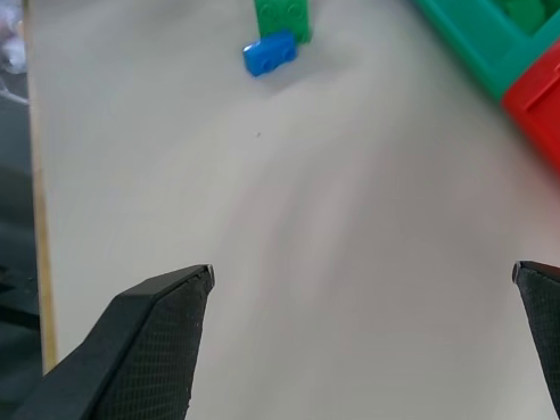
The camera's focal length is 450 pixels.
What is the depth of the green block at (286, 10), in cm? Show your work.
True size ≈ 3.1 cm
Opposite edges: (256, 13), (308, 8)
Size in pixels = √((308 − 256)² + (13 − 8)²) = 52 px
Depth = focal length × true size ÷ size in pixels = 450 × 3.1 ÷ 52 = 26.8 cm
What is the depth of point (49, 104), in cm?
25.5
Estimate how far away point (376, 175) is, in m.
0.24
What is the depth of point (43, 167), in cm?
23.5
